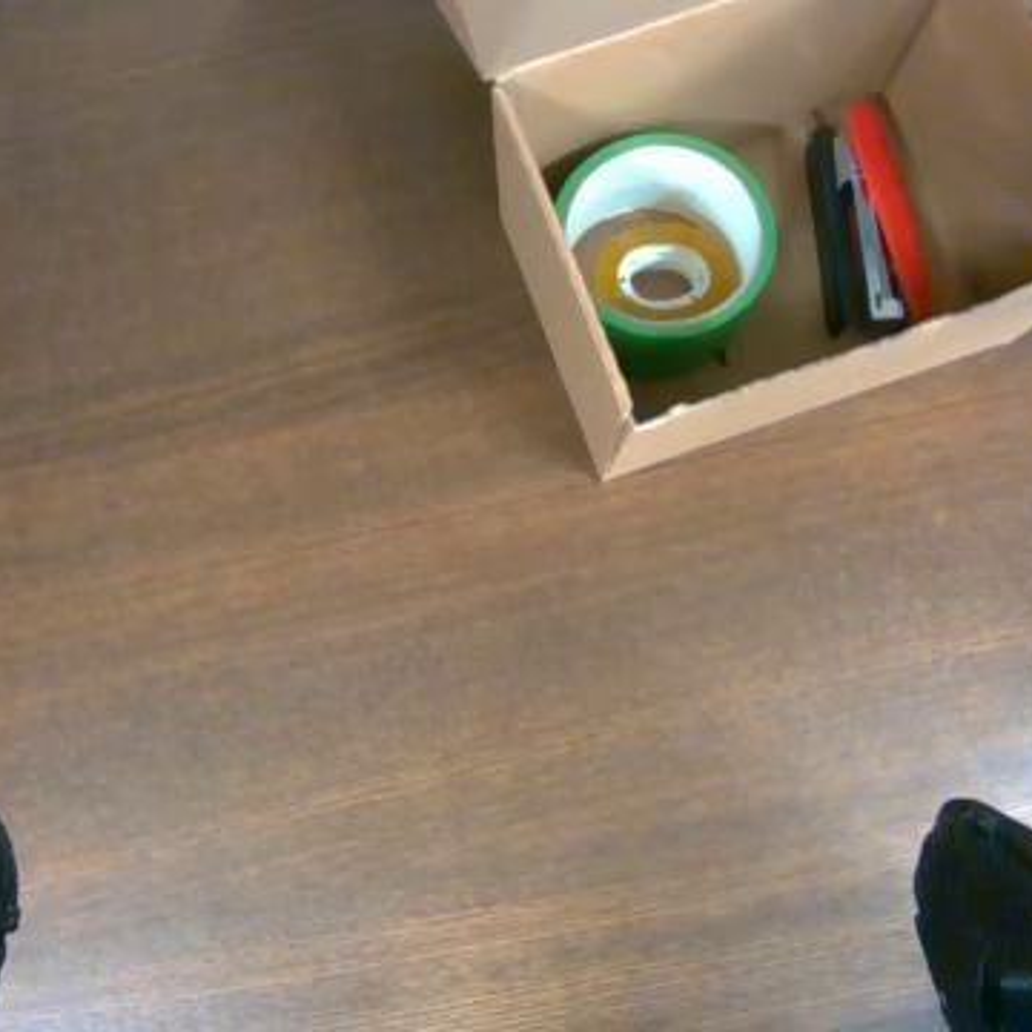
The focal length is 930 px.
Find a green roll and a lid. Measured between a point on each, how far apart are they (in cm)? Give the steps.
Green roll: at (660, 176), depth ≈ 38.8 cm
Lid: at (503, 41), depth ≈ 35.0 cm
Gap across the image ≈ 7.7 cm
Depth gap = 38.8 − 35.0 = 3.8 cm
Straight-line distance = √(gap across the image² + depth gap²) = √(7.7² + 3.8²) = 8.6 cm
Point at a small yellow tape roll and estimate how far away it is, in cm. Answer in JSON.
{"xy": [666, 245], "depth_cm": 41.1}
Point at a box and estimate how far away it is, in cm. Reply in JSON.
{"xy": [723, 70], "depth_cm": 38.2}
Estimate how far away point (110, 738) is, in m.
0.402
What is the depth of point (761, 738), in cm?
38.5
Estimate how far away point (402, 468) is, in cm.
41.6
